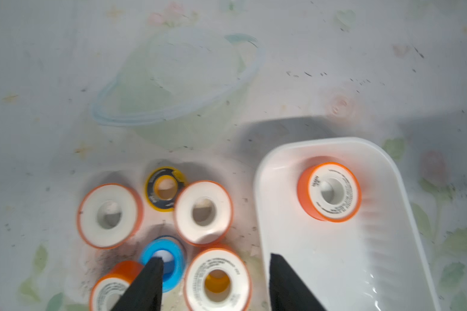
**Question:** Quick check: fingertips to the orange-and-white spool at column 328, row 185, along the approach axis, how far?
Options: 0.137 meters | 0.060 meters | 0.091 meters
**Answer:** 0.137 meters

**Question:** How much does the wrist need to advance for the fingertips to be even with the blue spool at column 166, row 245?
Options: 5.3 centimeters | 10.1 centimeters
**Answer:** 10.1 centimeters

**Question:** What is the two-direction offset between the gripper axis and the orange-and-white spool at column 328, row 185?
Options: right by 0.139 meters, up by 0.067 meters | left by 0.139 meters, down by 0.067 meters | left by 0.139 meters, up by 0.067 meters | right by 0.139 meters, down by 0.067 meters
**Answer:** right by 0.139 meters, down by 0.067 meters

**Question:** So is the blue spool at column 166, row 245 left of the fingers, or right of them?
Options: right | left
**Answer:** left

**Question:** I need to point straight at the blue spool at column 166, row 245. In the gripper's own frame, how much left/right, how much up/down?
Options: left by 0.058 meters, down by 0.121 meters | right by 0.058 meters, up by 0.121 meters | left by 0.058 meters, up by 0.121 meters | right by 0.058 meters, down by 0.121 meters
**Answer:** left by 0.058 meters, down by 0.121 meters

